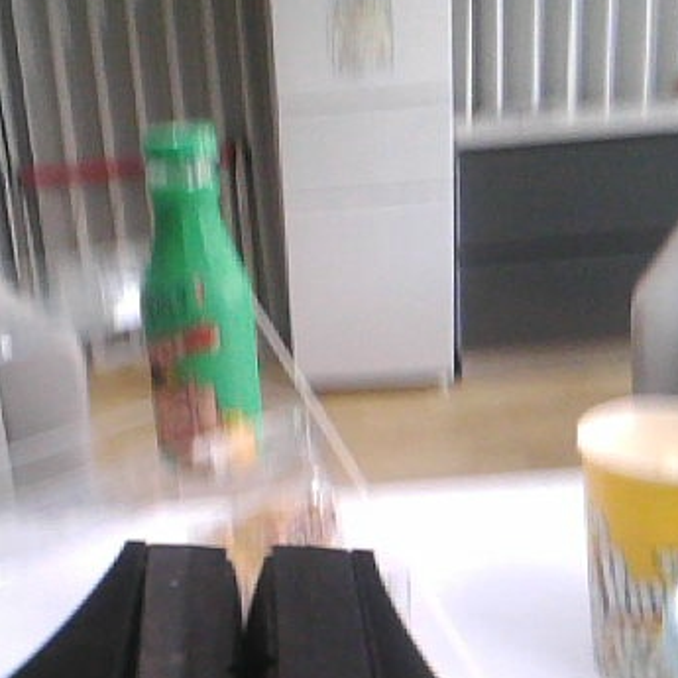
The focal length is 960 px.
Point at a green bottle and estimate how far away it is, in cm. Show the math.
Pixel: (197, 287)
Edge pixels: (186, 121), (209, 464)
Size in pixels = √((209 - 186)² + (464 - 121)²) = 344 px
Real size ≈ 18.9 cm
Depth = focal length × real size / size in pixels = 960 × 18.9 / 344 = 52.7 cm
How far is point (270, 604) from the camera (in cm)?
10.1
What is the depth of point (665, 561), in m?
0.585
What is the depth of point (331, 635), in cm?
9.5
